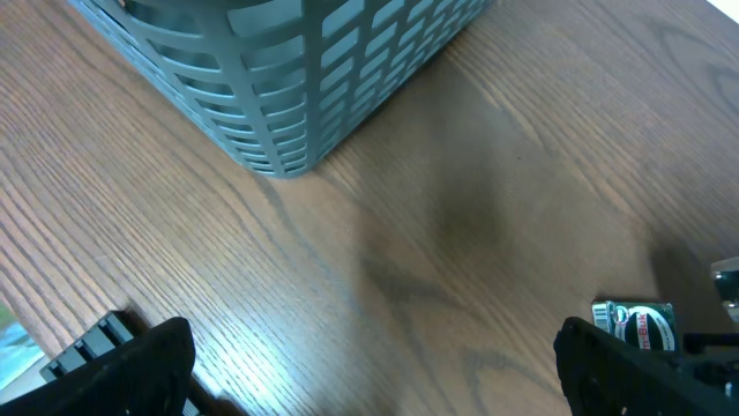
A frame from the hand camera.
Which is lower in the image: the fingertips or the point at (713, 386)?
The point at (713, 386)
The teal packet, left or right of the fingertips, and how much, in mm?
right 236
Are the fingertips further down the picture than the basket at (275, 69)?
Yes
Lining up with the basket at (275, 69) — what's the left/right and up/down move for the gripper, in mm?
left 41, up 55
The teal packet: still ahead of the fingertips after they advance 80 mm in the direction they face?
Yes
